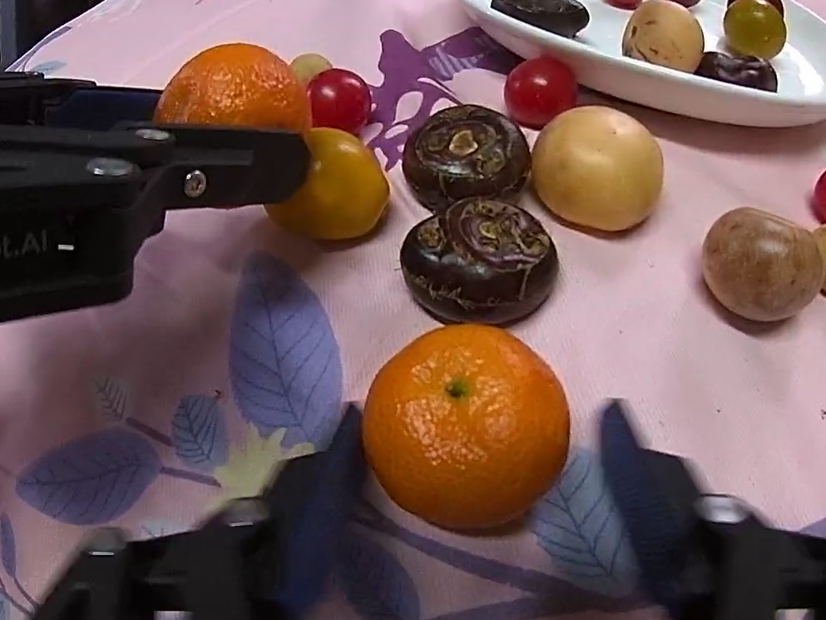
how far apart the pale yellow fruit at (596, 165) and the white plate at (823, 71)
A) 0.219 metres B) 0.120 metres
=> A
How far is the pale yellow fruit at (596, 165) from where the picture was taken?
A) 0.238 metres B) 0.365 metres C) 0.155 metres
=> C
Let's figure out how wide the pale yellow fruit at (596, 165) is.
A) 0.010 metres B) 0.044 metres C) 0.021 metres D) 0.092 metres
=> B
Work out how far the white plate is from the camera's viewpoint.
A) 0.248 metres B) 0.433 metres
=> A
